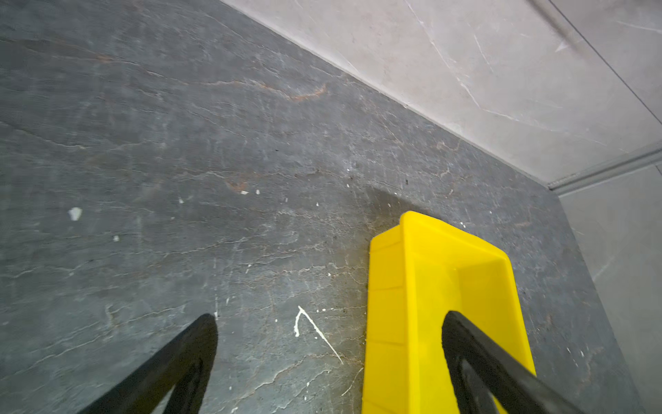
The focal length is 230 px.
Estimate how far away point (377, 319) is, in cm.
23.8
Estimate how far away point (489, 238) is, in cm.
43.4
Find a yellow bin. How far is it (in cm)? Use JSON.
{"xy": [438, 270], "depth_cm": 33.3}
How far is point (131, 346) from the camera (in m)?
0.169
